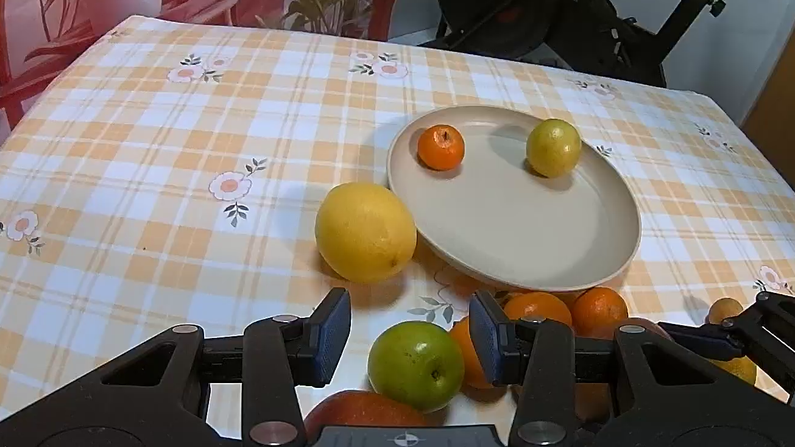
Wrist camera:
If the exercise bike located at x=502, y=0 and the yellow-green fruit located at x=363, y=228 swapped places, would the exercise bike located at x=502, y=0 look bigger to the camera afterward? Yes.
A robot reported the exercise bike located at x=502, y=0 as the more distant object compared with the yellow-green fruit located at x=363, y=228. Was that report accurate? Yes.
Is it true or false that the yellow-green fruit located at x=363, y=228 lies on the side of the exercise bike located at x=502, y=0 opposite the left? False.
As the camera sees it, on which side, right or left, is the yellow-green fruit located at x=363, y=228 free to be touched without a sideways swipe also catching the exercise bike located at x=502, y=0? Left.
